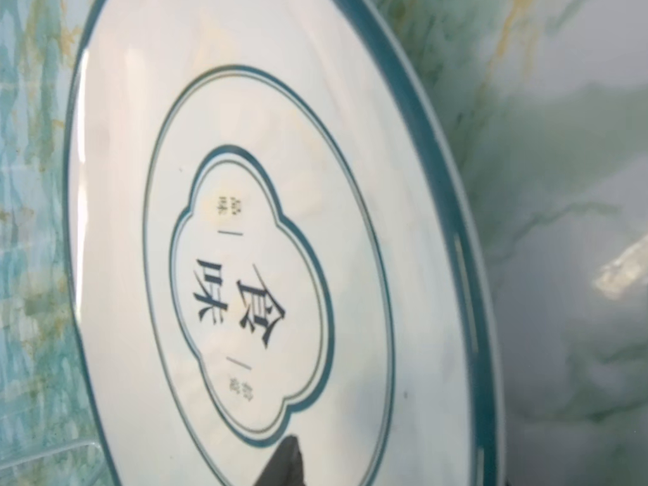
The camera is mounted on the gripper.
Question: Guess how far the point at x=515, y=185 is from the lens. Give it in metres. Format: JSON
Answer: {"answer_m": 0.080}

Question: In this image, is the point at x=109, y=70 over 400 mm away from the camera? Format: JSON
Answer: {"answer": false}

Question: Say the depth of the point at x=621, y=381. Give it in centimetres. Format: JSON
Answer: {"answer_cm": 7.3}

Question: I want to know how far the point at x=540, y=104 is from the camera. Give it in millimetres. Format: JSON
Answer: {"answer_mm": 75}

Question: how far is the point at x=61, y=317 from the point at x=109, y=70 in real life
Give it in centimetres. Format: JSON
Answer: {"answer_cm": 20.6}

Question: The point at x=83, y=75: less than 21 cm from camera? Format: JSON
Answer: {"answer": true}

